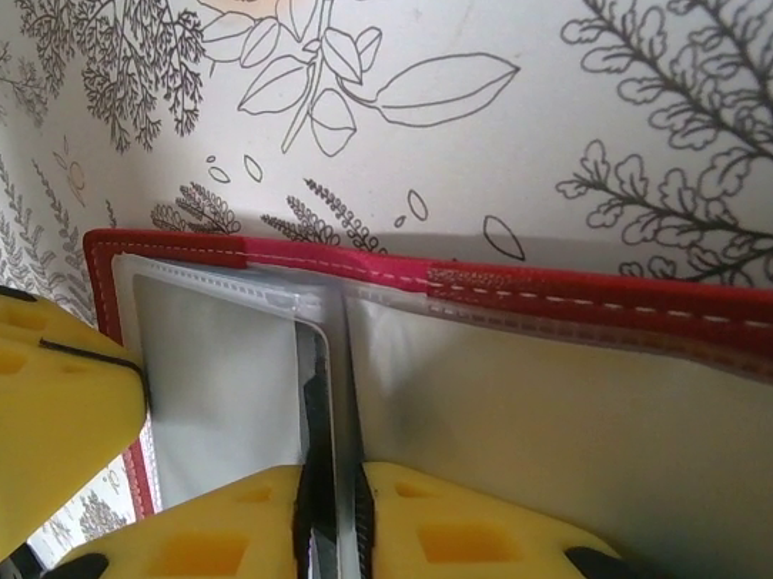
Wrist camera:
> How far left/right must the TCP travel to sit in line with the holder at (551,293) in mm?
right by 25
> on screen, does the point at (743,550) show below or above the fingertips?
below
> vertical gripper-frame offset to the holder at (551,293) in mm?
up by 42
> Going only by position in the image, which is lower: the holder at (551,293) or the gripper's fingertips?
the gripper's fingertips
